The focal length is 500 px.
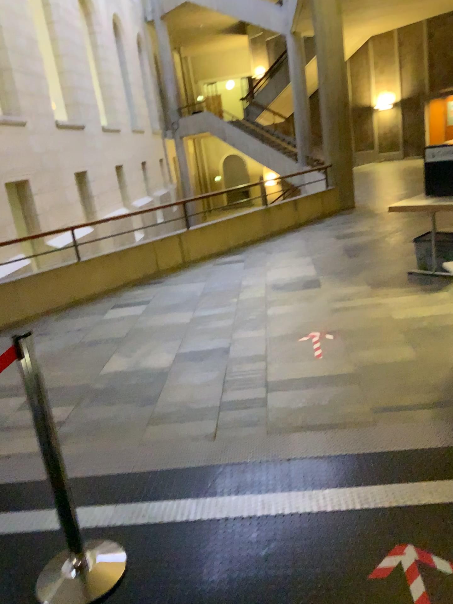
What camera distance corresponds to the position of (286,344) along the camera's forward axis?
13.2 feet

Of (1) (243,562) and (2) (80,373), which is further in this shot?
(2) (80,373)

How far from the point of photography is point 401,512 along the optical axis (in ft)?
6.78

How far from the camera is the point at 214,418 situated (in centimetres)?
312

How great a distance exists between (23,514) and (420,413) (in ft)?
7.00

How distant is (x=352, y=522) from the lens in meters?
2.07

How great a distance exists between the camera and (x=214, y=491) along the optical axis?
2.40 metres

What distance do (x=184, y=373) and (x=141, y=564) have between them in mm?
1910

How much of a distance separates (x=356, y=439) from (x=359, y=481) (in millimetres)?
380

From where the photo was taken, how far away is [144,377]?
3866mm

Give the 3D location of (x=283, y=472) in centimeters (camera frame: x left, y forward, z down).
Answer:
(-28, 247, 83)

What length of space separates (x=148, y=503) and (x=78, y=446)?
800 millimetres

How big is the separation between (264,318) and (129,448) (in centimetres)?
209

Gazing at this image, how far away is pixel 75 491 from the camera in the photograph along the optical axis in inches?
98.4

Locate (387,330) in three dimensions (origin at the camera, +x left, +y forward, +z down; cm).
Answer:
(-129, 403, 23)

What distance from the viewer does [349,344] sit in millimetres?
3883

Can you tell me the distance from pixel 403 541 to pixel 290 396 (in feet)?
4.54

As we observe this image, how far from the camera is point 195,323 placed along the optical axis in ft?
15.8

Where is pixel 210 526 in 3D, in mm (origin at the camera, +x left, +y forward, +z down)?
(69, 2160, 960)
